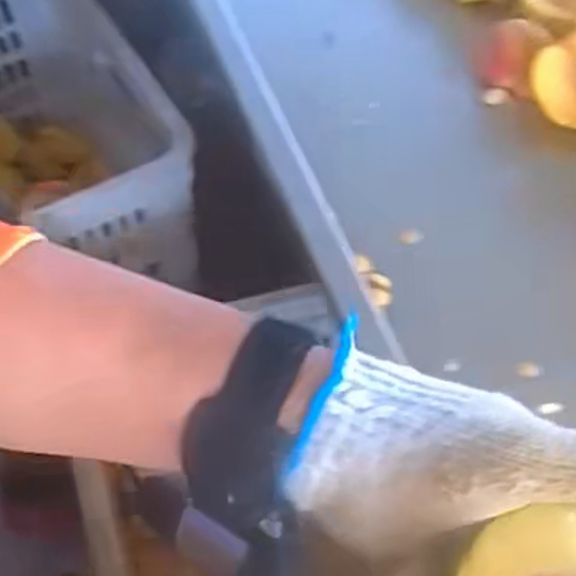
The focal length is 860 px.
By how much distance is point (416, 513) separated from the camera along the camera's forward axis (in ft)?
0.860

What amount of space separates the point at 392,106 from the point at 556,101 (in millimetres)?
112

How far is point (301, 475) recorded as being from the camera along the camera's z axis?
0.936ft

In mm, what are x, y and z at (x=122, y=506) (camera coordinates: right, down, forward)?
(-123, 163, 635)

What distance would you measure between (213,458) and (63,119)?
2.752 feet

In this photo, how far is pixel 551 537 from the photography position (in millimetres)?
250

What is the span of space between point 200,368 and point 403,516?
0.273 feet

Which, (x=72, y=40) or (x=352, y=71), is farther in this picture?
(x=72, y=40)

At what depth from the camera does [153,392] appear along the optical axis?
290mm

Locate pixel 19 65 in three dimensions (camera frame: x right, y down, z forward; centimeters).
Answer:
(-30.2, -24.9, 101.3)

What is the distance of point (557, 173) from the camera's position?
57.2 cm

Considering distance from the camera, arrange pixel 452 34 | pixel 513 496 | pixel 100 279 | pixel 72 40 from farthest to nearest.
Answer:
1. pixel 72 40
2. pixel 452 34
3. pixel 100 279
4. pixel 513 496

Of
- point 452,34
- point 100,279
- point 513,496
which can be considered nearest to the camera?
point 513,496

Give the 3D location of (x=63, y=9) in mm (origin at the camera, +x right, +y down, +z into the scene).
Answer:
(-240, -296, 967)

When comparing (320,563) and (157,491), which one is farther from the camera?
(320,563)

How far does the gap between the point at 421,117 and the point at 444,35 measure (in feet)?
0.276

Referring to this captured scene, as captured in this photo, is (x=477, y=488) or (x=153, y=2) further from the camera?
(x=153, y=2)

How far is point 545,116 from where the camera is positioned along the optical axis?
60.2cm

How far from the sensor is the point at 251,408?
28.4cm

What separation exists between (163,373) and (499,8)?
1.550 feet

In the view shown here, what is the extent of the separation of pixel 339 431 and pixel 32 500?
0.593 metres

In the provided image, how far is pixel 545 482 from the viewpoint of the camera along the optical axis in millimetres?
245

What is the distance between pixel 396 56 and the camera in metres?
0.630
